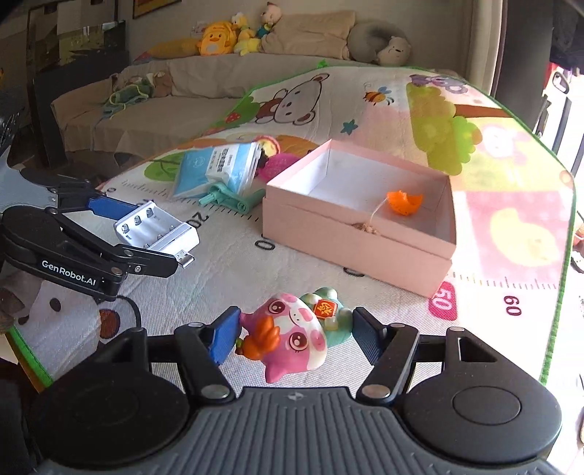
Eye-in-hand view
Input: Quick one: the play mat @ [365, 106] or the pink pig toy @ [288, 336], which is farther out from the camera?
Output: play mat
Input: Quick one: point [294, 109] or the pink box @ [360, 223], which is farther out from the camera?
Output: point [294, 109]
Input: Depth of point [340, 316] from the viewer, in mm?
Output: 131
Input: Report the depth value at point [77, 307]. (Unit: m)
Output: 0.201
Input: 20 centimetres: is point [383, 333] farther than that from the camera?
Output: No.
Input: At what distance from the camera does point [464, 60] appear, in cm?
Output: 66.2
